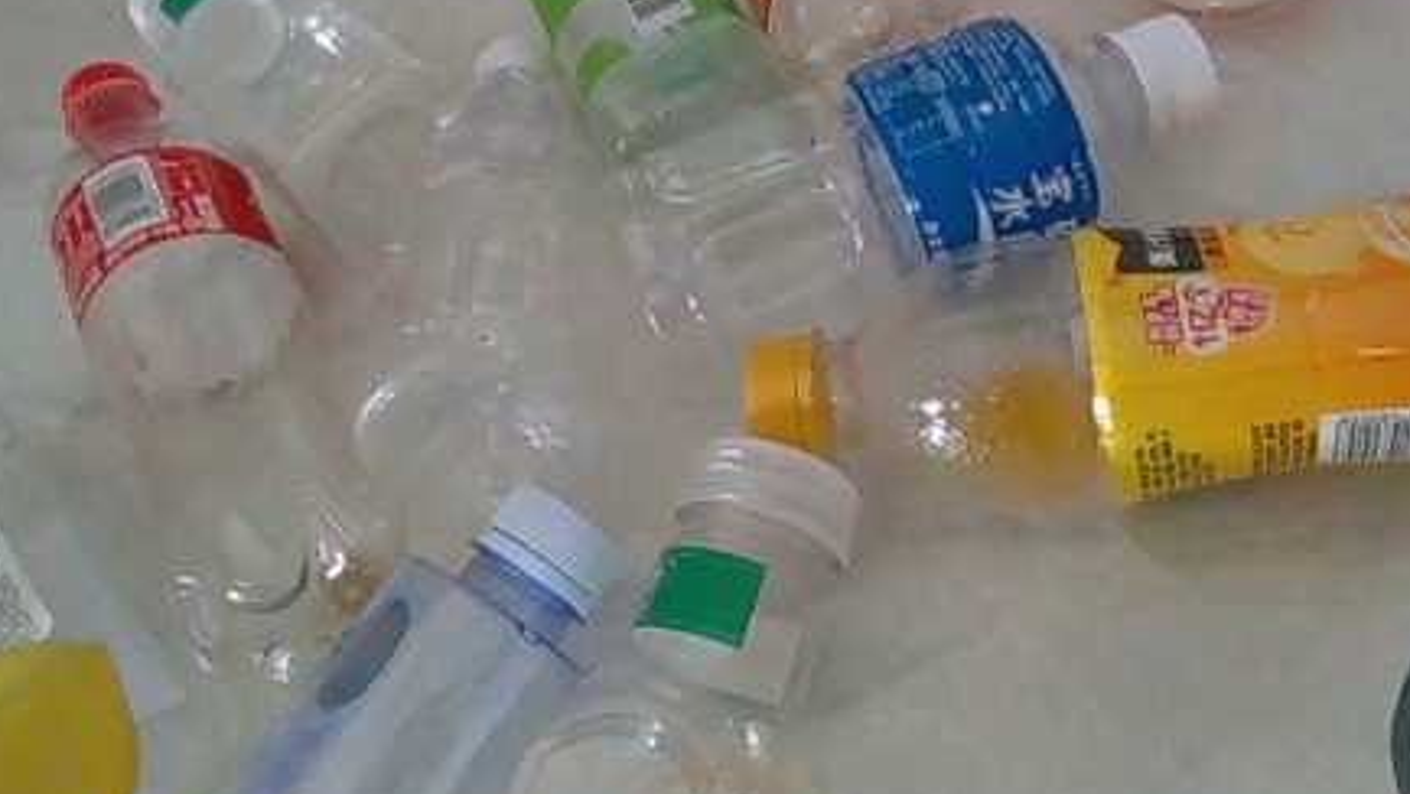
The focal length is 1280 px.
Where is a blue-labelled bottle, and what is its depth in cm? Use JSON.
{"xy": [972, 167], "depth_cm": 30.9}
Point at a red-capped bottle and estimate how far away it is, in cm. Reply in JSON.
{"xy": [174, 245], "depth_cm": 36.0}
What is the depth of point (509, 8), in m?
0.476
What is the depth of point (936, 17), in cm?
35.6
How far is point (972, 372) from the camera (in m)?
0.285
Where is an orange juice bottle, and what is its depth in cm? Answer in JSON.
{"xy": [1379, 346], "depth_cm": 25.6}
